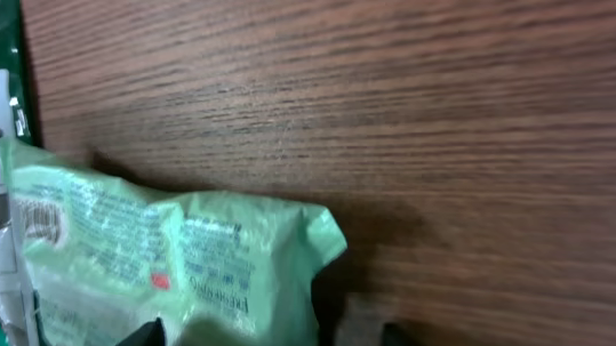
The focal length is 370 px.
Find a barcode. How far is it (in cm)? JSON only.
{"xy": [40, 212], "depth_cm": 12.4}
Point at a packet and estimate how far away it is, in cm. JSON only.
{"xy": [202, 260], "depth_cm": 8.9}
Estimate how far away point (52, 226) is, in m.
0.12
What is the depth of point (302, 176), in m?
0.10
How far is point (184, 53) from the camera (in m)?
0.12
